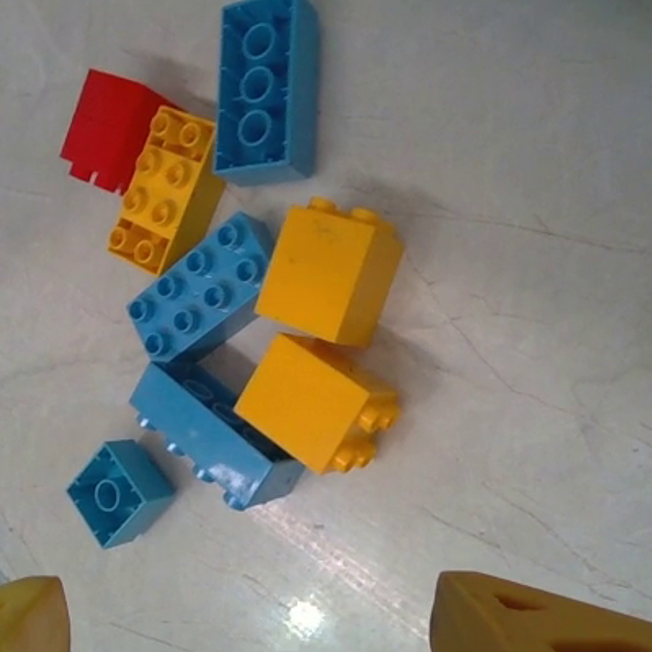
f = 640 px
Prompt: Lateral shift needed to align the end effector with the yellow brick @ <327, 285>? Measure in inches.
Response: 1 inch right

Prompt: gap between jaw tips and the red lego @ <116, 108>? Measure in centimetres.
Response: 22 centimetres

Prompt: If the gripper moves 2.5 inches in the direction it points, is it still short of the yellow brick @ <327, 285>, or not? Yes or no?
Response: yes

